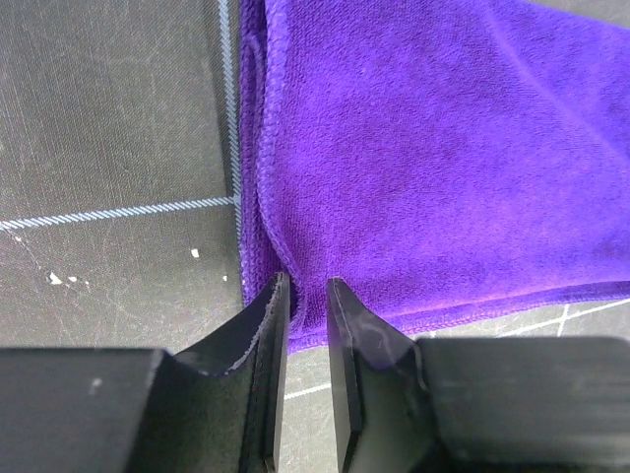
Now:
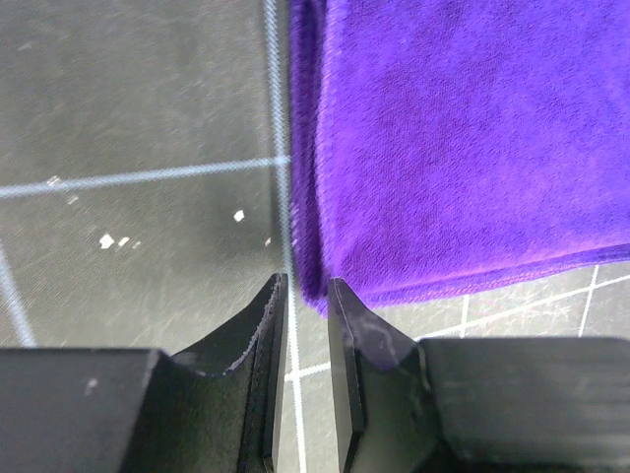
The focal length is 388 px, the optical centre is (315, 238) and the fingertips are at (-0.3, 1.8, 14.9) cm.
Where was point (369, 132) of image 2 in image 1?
[323, 159]
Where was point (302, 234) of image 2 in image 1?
[251, 270]
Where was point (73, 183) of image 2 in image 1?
[19, 221]
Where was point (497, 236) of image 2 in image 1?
[453, 266]
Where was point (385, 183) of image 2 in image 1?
[342, 211]
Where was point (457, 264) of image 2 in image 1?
[408, 291]
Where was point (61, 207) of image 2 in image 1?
[7, 245]
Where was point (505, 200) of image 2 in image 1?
[469, 230]
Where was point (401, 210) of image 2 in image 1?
[357, 238]
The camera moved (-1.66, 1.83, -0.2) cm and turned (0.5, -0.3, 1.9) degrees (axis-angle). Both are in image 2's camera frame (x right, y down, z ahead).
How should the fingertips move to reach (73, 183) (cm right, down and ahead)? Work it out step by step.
Same point in image 1: (19, 221)
Lens distortion: small
Without the rotation = (19, 221) rotated by (-0.5, 0.3, -1.9) degrees = (22, 234)
Disparity in x = 22 - 73 = -51 px
Pixels from centre = 22 - 315 = -293 px
Depth = (focal length × move right - pixels from centre × move ahead) / disparity = (388 × (-1.66) - (-293) × (-0.2)) / (-51) = (-644.08 - 58.6) / (-51) = -702.68 / (-51) = 13.8 cm
Right of the camera = (x - centre x) × depth / focal length = (73 - 315) × 13.8 / 388 = -8.6 cm
Down from the camera = (y - centre y) × depth / focal length = (183 - 238) × 13.8 / 388 = -2.0 cm
Offset = (right, down, depth) - fingertips = (-8.6, -2.0, 13.8) - (-0.3, 1.8, 14.9) = (-8.3, -3.8, -1.1) cm
Would closing now pinch that exact spot? no
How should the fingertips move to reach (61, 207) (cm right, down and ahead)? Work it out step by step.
Same point in image 1: (7, 245)
Lens distortion: small
Without the rotation = (7, 245) rotated by (-0.5, 0.3, -1.9) degrees = (11, 258)
Disparity in y = 258 - 207 = 51 px
Pixels from centre = 258 - 238 = 20 px
Depth = (focal length × move down - pixels from centre × move ahead) / disparity = (388 × 1.83 - 20 × (-0.2)) / 51 = (710.04 - (-4)) / 51 = 714.04 / 51 = 14.0 cm
Right of the camera = (x - centre x) × depth / focal length = (61 - 315) × 14.0 / 388 = -9.2 cm
Down from the camera = (y - centre y) × depth / focal length = (207 - 238) × 14.0 / 388 = -1.1 cm
Offset = (right, down, depth) - fingertips = (-9.2, -1.1, 14.0) - (-0.3, 1.8, 14.9) = (-8.9, -2.9, -0.9) cm
Would closing now pinch that exact spot? no
